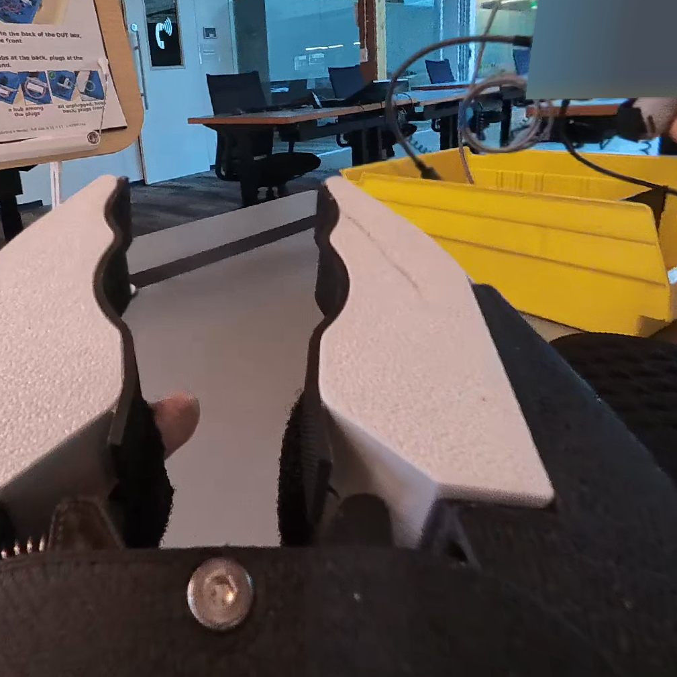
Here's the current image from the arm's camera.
**Which is nearest the camera out of pixel [274, 192] and the grey table @ [223, 344]?**
grey table @ [223, 344]

**Determine whether pixel [660, 321] or pixel [641, 511] is closer to the camera.**
pixel [641, 511]

**Which of the two, pixel [391, 366] or the yellow bin @ [558, 239], is further from the camera?**
yellow bin @ [558, 239]

**Pixel [21, 535] or pixel [404, 96], farther from camera?**
pixel [404, 96]

**What's the as-the-crow-flies distance from pixel [641, 511] to the yellow bin @ [558, 239] in m? Just the number.**
0.387

**Estimate the distance that separates the grey table @ [223, 344] and pixel [660, 321]. [m] Just the number.**
0.299

**distance camera pixel [520, 492]
[m] Just the number.**
0.072

